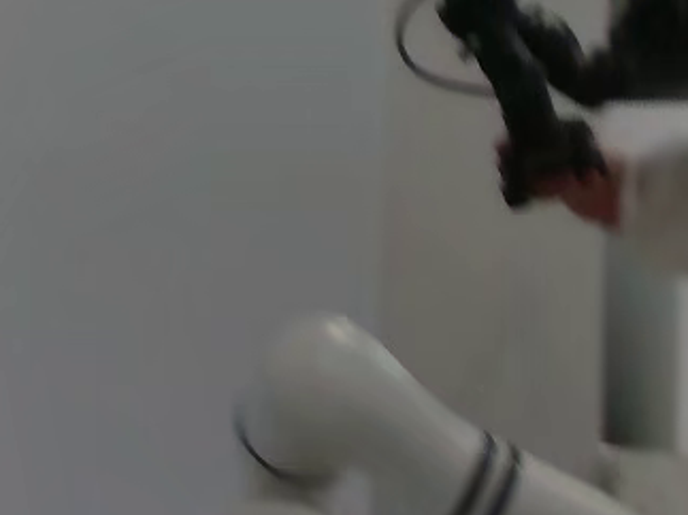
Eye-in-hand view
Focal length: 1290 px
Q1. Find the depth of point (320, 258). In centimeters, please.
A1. approximately 93.2 cm

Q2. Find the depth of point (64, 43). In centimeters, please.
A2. approximately 93.4 cm

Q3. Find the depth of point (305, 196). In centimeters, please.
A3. approximately 93.7 cm

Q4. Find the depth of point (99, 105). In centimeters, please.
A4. approximately 93.0 cm

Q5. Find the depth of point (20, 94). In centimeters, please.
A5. approximately 92.6 cm

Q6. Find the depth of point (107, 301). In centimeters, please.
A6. approximately 91.2 cm

